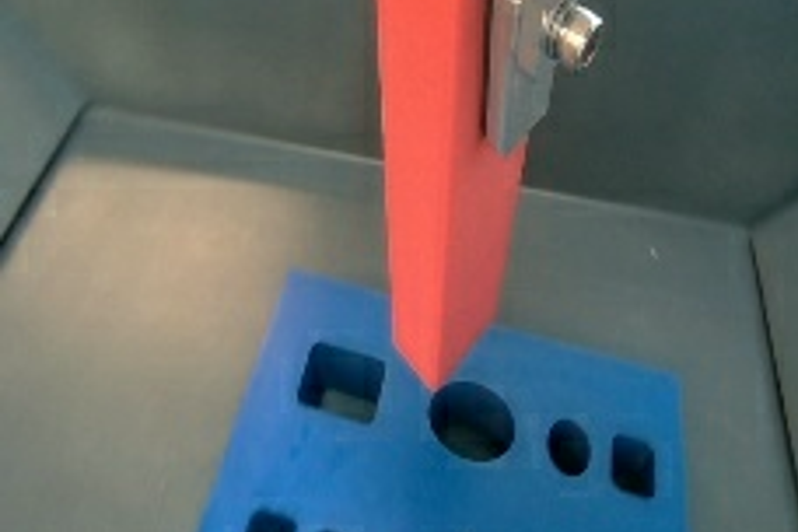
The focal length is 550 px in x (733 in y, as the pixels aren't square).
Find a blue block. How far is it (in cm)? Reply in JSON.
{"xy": [565, 505], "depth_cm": 26.5}
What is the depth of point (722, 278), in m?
0.388
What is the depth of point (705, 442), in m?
0.332
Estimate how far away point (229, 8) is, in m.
0.387
